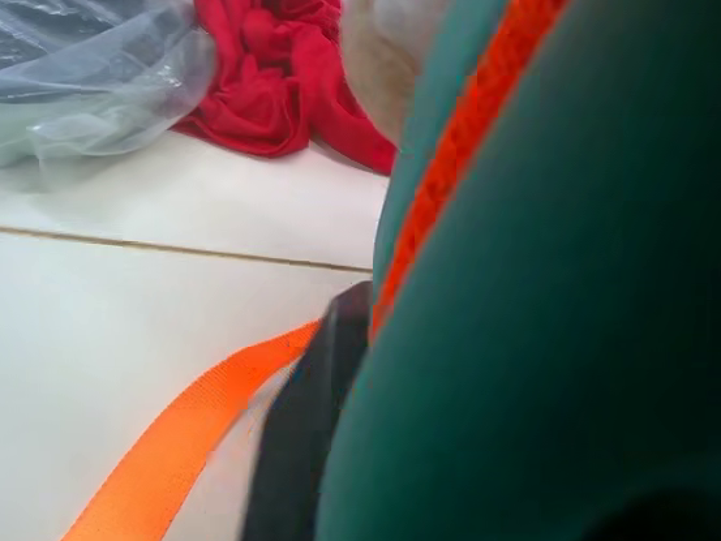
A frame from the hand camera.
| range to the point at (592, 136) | 5 centimetres |
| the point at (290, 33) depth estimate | 34 centimetres |
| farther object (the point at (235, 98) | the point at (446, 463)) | the point at (235, 98) |
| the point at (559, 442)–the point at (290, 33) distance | 34 centimetres |
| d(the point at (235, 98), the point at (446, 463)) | 30 centimetres |
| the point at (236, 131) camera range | 31 centimetres |
